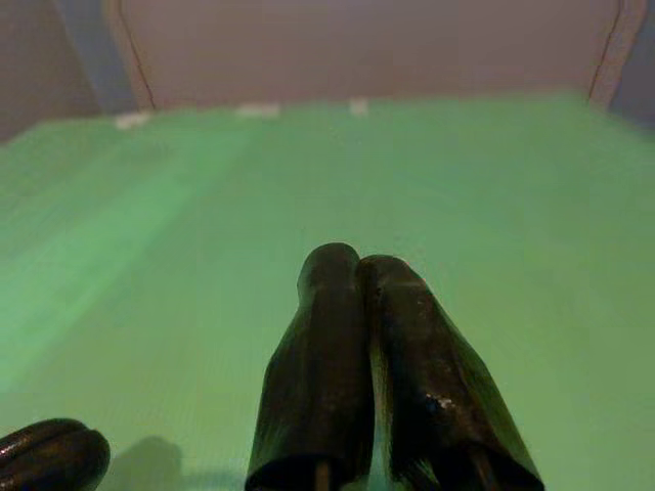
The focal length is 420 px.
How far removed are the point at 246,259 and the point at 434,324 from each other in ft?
0.59

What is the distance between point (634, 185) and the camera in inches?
11.03

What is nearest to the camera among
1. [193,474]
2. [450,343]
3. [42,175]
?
[450,343]

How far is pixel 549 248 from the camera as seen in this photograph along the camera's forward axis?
0.23 m

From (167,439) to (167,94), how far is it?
0.90 metres

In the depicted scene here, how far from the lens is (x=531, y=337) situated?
17.7cm

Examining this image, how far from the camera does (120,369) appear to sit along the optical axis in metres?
0.18

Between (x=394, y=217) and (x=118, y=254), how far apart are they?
0.556 ft

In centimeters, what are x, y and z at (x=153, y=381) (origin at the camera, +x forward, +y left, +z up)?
(17.0, 7.2, -5.8)

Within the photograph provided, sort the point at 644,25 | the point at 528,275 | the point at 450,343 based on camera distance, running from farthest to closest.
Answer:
the point at 644,25, the point at 528,275, the point at 450,343

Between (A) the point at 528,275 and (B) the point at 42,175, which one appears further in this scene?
(B) the point at 42,175

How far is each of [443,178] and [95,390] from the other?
0.813 ft

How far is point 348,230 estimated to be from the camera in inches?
9.90

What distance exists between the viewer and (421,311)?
0.07 meters

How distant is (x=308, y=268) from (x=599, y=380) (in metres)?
0.14

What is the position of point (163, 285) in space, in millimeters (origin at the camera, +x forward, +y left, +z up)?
(219, 87, -24)

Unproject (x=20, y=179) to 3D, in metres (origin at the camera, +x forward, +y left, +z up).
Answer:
(0.350, 0.261, 0.053)

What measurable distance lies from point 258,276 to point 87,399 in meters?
0.09

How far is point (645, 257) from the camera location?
0.22m

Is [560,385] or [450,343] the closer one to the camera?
[450,343]

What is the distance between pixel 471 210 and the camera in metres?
0.26

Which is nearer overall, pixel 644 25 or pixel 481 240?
pixel 481 240

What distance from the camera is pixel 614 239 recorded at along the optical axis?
231 millimetres
